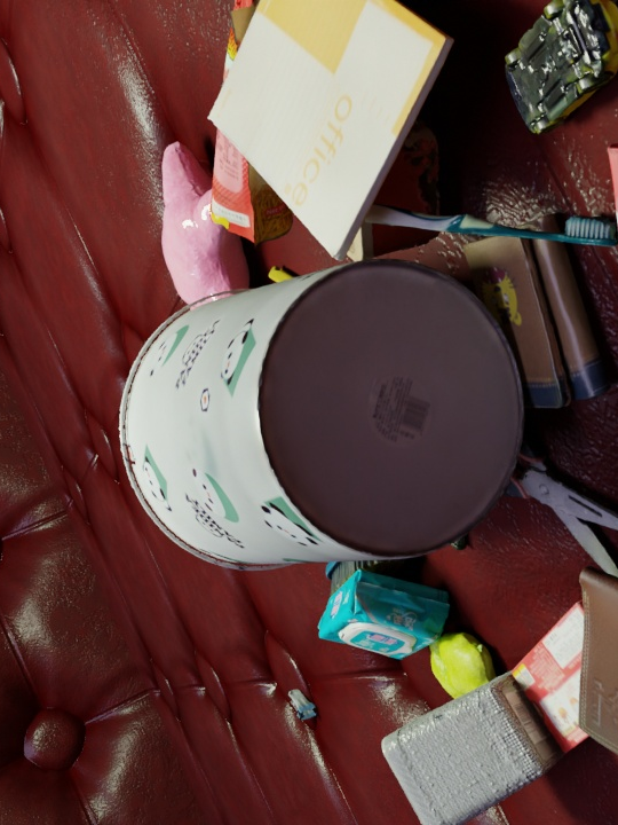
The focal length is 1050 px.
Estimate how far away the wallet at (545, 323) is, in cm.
66.4
